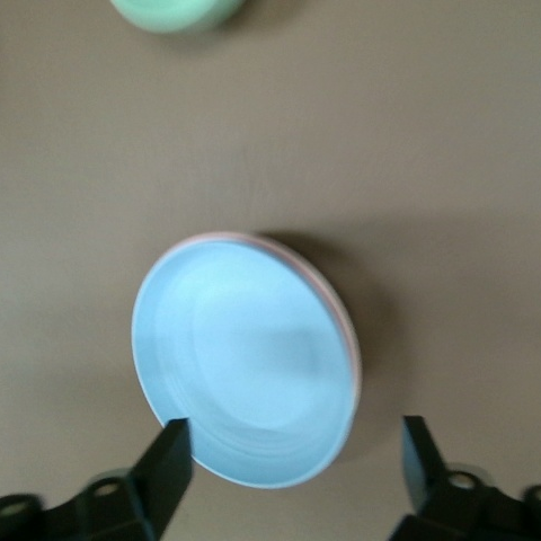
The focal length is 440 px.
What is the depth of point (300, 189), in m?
0.32
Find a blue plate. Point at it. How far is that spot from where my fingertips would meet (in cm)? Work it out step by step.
Where the fingertips would meet: pixel (296, 431), depth ~ 16.4 cm
Blue plate: pixel (246, 344), depth ~ 33.2 cm
Ahead = object depth - fingertip depth = 33.2 - 16.4 = 16.8 cm
Right of the fingertips ~ -4.9 cm
Down from the fingertips ~ -0.5 cm
Total distance = sqrt(ahead**2 + right**2 + down**2) = sqrt(16.8**2 + (-4.9)**2 + (-0.5)**2) = 17.5 cm
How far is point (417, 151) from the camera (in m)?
0.28
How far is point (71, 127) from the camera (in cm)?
38.2
